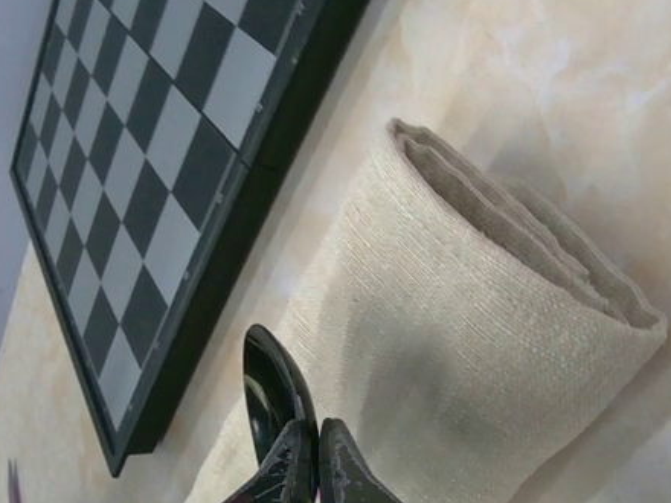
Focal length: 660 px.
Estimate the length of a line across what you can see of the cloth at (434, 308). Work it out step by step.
Physical size ≈ 7.4 cm
Opposite edges: (343, 217), (567, 441)
Apparent size = √((567 − 343)² + (441 − 217)²) = 317 px
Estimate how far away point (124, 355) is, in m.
0.305
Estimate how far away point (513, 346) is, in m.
0.133
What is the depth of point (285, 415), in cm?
14.6
